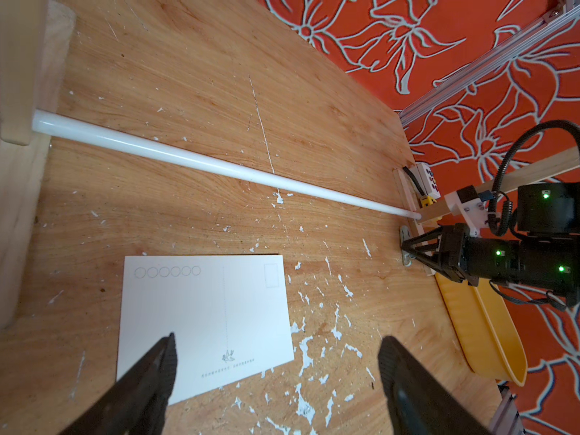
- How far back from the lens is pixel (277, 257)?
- 10.3 in
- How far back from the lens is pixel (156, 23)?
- 10.0 in
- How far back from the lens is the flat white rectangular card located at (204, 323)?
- 7.5 in
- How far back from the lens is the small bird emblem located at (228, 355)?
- 7.7 in
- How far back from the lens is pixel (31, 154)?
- 5.6 in
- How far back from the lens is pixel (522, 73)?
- 24.8 in
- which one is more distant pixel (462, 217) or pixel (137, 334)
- Pixel (462, 217)
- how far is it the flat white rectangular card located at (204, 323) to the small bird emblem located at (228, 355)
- 1.2 in
